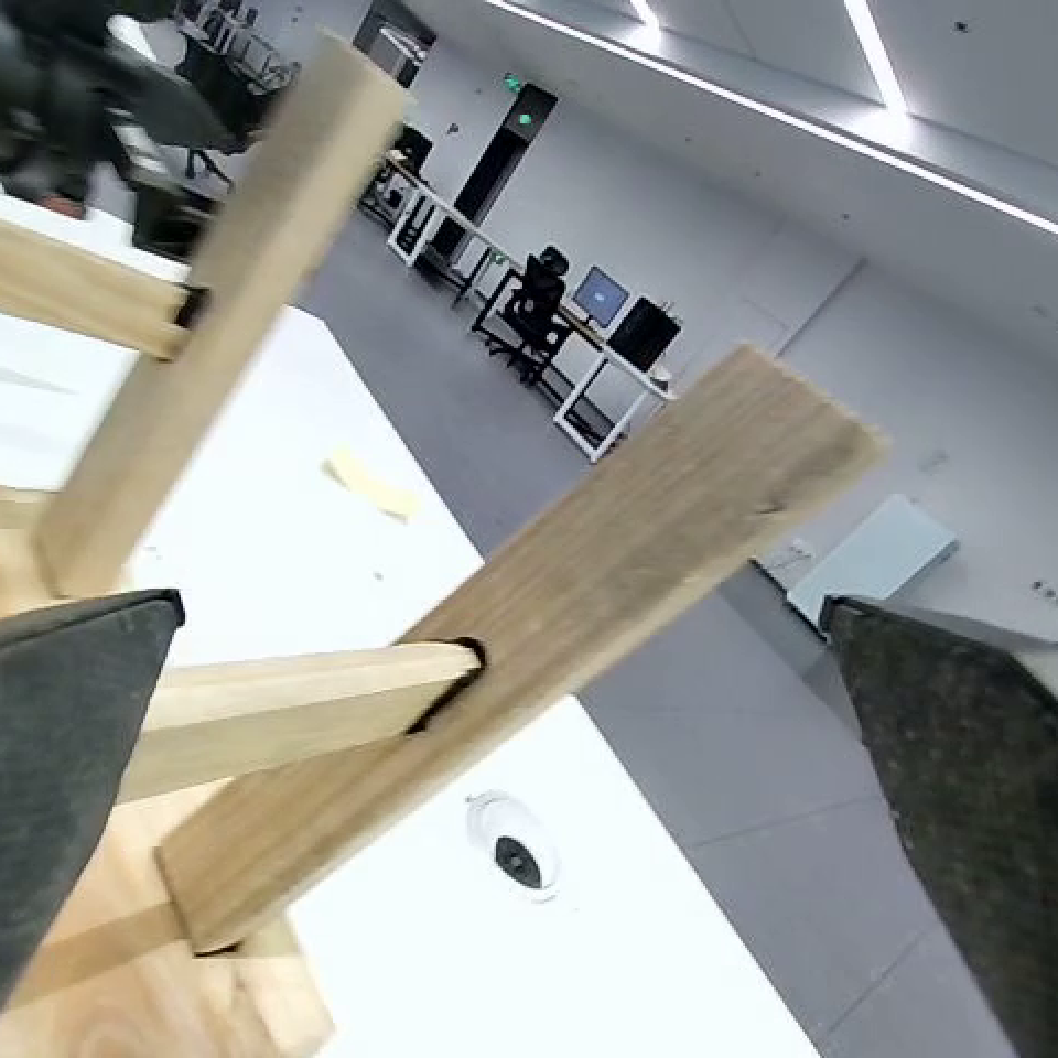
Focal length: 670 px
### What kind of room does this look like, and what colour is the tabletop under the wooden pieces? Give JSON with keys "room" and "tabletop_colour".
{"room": "office", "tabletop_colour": "white"}

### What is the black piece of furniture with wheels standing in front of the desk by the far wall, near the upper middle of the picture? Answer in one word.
Chair

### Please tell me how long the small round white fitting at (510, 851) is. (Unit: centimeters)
5.9 centimetres

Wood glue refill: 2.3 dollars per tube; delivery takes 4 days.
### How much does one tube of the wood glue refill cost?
2.3 dollars

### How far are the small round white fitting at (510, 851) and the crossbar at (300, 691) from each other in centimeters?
21.6 centimetres

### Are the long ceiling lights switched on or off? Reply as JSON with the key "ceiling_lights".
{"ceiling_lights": "on"}

